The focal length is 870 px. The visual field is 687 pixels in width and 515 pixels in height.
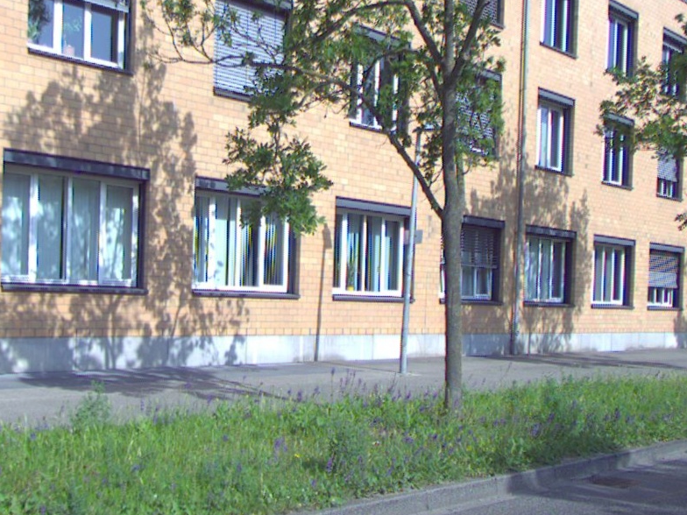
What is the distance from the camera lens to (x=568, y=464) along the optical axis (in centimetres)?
856

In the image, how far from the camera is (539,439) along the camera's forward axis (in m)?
8.68

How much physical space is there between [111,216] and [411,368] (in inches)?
243

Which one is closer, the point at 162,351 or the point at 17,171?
the point at 17,171

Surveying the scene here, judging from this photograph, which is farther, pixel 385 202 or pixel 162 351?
pixel 385 202

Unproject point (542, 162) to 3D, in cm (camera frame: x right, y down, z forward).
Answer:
(510, -237, 2431)

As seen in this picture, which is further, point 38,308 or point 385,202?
point 385,202

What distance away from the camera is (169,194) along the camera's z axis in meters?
14.9

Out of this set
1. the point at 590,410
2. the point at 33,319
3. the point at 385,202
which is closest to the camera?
the point at 590,410

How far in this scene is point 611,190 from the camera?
2728cm

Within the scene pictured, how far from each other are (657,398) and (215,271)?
7.75 meters

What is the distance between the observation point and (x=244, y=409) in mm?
8792

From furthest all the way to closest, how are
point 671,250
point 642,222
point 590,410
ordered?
point 671,250 > point 642,222 > point 590,410

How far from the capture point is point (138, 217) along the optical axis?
1473 cm

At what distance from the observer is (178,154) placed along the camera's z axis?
1508cm

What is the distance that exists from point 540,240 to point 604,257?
149 inches

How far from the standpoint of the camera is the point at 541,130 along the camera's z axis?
2497cm

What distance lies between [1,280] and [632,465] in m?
8.92

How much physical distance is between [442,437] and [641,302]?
2167cm

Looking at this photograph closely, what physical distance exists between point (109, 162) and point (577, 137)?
52.9ft

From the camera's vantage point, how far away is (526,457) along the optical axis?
828 cm

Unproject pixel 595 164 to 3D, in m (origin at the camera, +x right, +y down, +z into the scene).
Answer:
(6.98, -2.49, 26.49)

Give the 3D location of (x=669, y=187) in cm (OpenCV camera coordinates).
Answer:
(1076, -217, 3180)
